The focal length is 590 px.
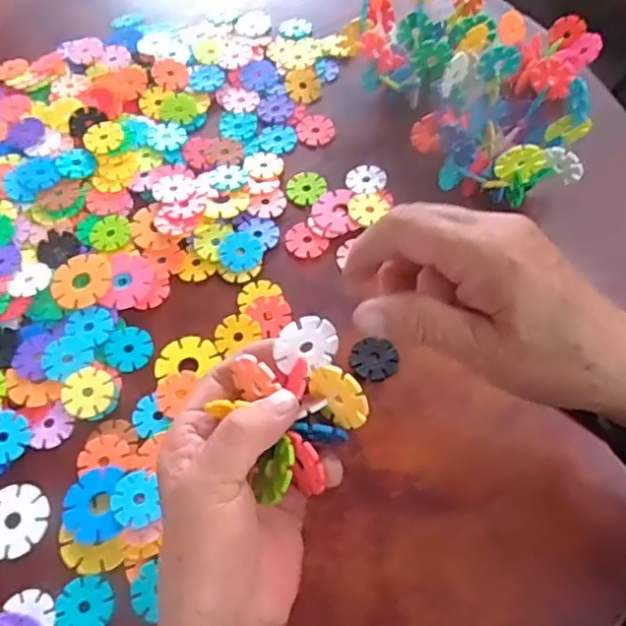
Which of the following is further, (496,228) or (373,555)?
(373,555)

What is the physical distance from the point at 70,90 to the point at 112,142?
3.11 inches

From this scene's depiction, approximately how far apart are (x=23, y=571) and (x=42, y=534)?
0.02 m

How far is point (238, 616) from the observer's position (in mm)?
232

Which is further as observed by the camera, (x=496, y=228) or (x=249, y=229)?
(x=249, y=229)

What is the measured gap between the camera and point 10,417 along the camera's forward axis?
376 millimetres

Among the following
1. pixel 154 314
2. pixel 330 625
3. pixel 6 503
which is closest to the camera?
pixel 330 625

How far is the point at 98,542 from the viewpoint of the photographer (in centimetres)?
33.9

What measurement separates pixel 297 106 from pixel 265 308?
19.7 centimetres

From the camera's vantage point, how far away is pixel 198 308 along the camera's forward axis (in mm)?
420

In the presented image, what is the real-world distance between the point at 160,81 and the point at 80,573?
0.39 m

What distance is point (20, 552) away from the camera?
1.122ft

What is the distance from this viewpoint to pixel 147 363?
15.71 inches

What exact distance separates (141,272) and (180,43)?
23.9 centimetres

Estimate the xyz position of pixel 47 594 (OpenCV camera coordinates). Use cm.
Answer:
(-14.8, 15.8, 33.1)

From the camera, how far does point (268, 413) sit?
242mm

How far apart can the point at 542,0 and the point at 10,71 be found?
1.12 meters

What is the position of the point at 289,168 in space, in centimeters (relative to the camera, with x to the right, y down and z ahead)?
(-1.9, -11.6, 47.7)

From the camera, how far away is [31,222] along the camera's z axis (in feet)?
1.47

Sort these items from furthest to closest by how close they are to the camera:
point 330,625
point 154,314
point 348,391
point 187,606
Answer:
point 154,314 > point 330,625 > point 348,391 > point 187,606

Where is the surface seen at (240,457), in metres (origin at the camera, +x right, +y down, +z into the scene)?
(-0.029, 0.057, 0.236)

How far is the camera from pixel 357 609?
32.1 centimetres

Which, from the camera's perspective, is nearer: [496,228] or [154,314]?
[496,228]
